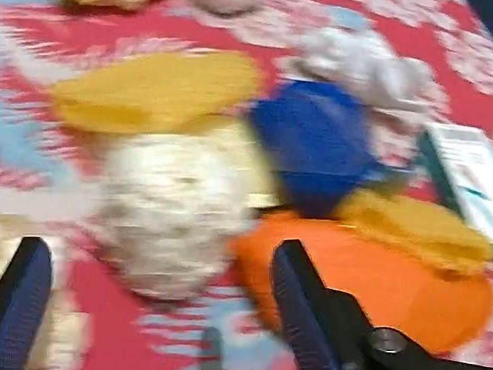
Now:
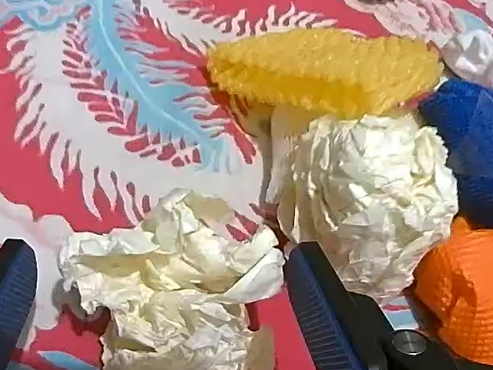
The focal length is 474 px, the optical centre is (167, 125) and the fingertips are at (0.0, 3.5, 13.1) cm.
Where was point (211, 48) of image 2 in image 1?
[58, 87]
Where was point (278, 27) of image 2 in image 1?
[125, 58]
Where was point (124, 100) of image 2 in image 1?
out of view
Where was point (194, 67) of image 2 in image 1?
[49, 105]
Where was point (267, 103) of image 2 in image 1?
[92, 130]
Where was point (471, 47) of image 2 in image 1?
[323, 45]
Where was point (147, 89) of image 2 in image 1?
[7, 129]
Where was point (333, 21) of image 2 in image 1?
[186, 42]
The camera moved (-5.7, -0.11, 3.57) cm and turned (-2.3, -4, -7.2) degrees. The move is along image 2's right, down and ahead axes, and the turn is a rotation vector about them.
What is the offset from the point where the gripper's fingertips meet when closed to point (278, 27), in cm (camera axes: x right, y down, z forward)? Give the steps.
Match in image 1: (125, 58)
Lens distortion: small
Without the rotation = (125, 58) rotated by (2.3, 4, 7.2) degrees = (168, 36)
Parallax in x = 168 − 278 = -110 px
Pixels from centre = 168 − 167 = 1 px
Depth = (focal length × move right − pixels from centre × move ahead) / parallax = (474 × (-5.7) − 1 × 3.57) / (-110) = (-2701.8 − 3.57) / (-110) = -2705.37 / (-110) = 24.6 cm
Right of the camera ≈ 6.0 cm
Down from the camera ≈ -5.2 cm
Offset = (right, down, depth) − fingertips = (6.0, -5.2, 24.6) − (0.0, 3.5, 13.1) = (6.0, -8.7, 11.5) cm
Between the fingers? no
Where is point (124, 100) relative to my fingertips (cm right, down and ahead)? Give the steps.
Match in image 1: out of view, so can't triangulate
Depth by eye ≈ 19.7 cm
Right of the camera = (x − centre x) × depth / focal length = (124 − 167) × 19.7 / 474 = -1.8 cm
Down from the camera = (y − centre y) × depth / focal length = (100 − 125) × 19.7 / 474 = -1.0 cm
Offset = (right, down, depth) − fingertips = (-1.8, -1.0, 19.7) − (0.0, 3.5, 13.1) = (-1.8, -4.5, 6.6) cm
Between the fingers? no
